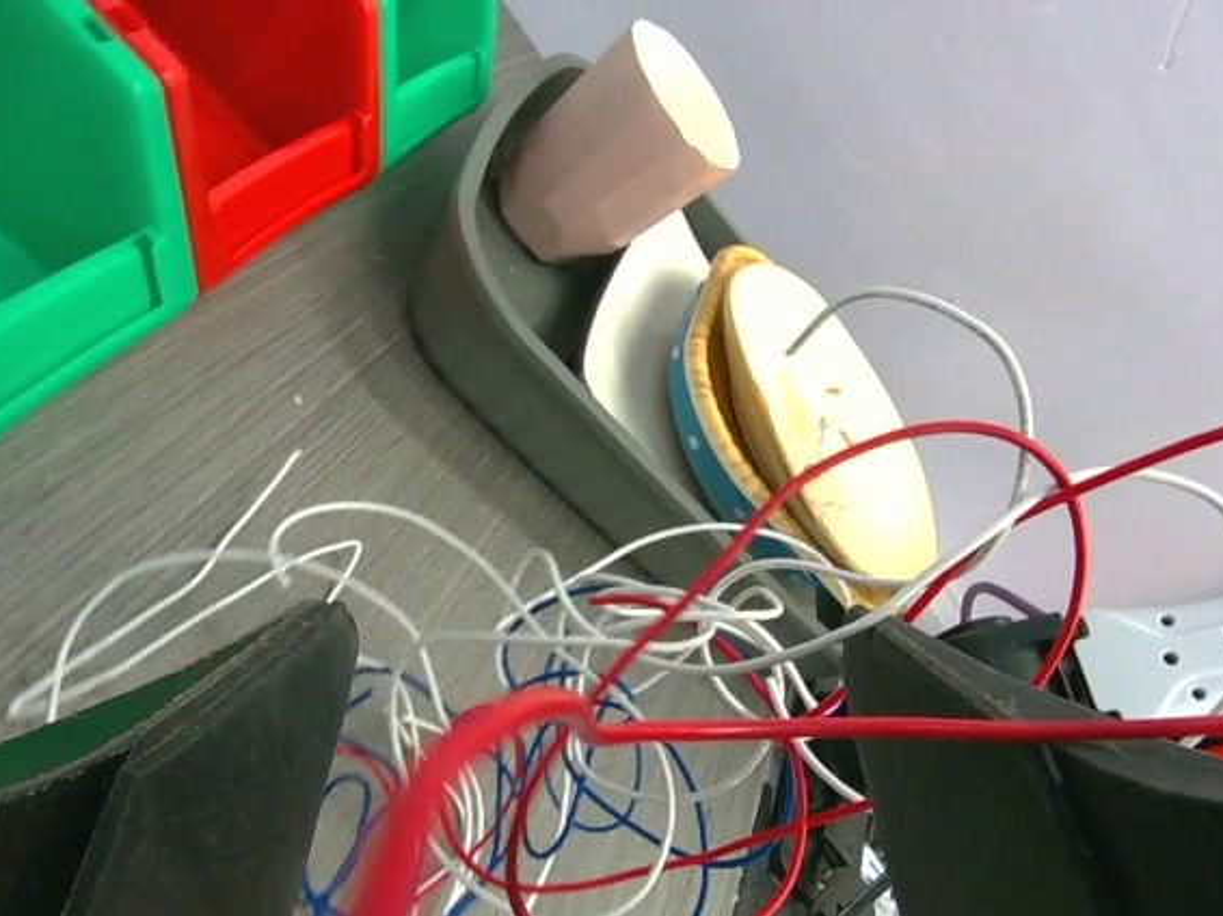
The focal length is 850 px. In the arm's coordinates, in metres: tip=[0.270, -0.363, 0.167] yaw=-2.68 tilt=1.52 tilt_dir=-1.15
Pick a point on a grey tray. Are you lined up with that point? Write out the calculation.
Grey tray: at (500, 318)
Spot straight below the gripper: (215, 814)
Error right in the picture: about 0.033 m
Error up in the picture: about 0.180 m
Picture right, in the arm's axes = (cos(yaw), sin(yaw)) = (cos(-2.68), sin(-2.68)) = (-0.895, -0.445)
Picture up, in the arm's axes = (-sin(yaw), cos(yaw)) = (0.445, -0.895)
Move = error right * picture right + error up * picture up = 0.033 * (-0.895, -0.445) + 0.180 * (0.445, -0.895) = (0.051, -0.176) m
Goal = tip + move = (0.270, -0.363) + (0.051, -0.176) = (0.321, -0.539) m
Distance to move = sqrt(0.051^2 + (-0.176)^2) = 0.183 m
Lined up (within 0.02 m)? 0.183 >= 0.02, so no
